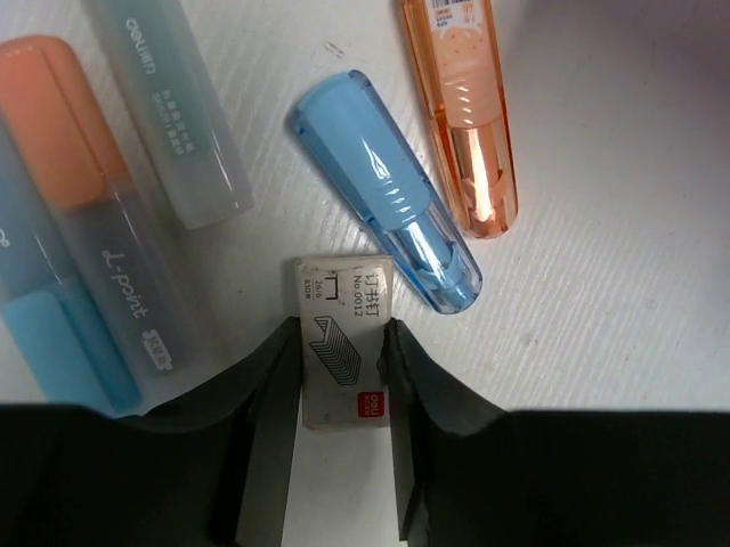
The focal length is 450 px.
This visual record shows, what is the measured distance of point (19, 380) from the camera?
13.7 centimetres

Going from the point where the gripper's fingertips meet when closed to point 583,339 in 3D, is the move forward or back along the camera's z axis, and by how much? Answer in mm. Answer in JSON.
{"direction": "forward", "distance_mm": 24}

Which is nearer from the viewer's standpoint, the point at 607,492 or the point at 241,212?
the point at 607,492

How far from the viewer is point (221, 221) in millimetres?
142

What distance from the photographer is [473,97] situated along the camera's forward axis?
139mm

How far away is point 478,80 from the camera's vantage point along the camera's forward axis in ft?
0.456

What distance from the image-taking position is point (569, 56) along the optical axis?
0.156m

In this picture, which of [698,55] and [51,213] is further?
[698,55]

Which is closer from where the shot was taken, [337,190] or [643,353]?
[337,190]

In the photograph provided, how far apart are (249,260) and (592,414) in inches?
4.93

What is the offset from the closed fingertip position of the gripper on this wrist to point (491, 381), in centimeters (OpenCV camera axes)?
(5.4, 2.2, 1.9)

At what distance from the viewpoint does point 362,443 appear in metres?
0.162

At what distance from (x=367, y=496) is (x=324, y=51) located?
6.12 inches

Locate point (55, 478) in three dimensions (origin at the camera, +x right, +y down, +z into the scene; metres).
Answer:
(-0.028, 0.018, 0.040)

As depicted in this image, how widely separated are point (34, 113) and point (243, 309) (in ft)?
0.253

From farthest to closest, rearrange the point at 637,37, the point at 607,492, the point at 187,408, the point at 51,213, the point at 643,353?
the point at 643,353 → the point at 637,37 → the point at 51,213 → the point at 187,408 → the point at 607,492

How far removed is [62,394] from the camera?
12.7 cm

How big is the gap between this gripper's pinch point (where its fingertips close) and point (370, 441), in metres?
0.045

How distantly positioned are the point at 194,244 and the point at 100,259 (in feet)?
0.087

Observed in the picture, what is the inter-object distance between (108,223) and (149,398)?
0.178 feet

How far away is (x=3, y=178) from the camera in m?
0.119

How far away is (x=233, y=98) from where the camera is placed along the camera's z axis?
0.451ft

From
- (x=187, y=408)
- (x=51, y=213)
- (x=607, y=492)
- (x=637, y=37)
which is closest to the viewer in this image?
(x=607, y=492)

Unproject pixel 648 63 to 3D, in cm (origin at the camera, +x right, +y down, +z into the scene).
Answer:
(10.4, -7.9, 16.2)

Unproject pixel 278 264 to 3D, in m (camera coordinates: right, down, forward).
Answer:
(-0.028, -0.005, 0.147)

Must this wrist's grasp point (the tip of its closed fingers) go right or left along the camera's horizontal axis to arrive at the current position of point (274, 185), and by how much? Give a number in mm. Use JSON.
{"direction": "left", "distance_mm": 23}

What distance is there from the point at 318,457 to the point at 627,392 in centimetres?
12.7
